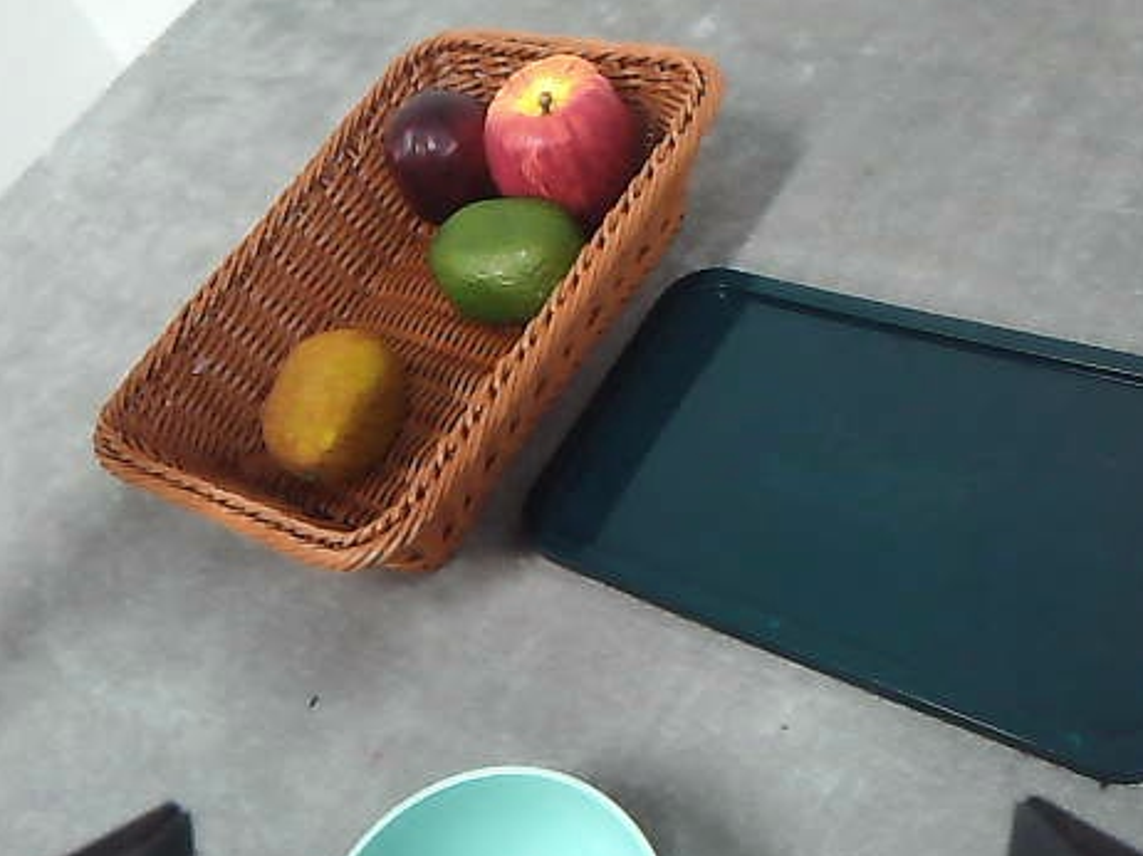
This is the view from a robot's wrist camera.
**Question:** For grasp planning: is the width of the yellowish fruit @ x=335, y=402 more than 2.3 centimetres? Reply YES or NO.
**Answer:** YES

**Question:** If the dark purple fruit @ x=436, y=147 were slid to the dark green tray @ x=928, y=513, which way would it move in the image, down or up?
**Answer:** down

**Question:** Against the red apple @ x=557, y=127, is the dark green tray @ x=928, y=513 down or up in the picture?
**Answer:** down

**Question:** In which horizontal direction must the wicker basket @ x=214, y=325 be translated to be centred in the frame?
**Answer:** right

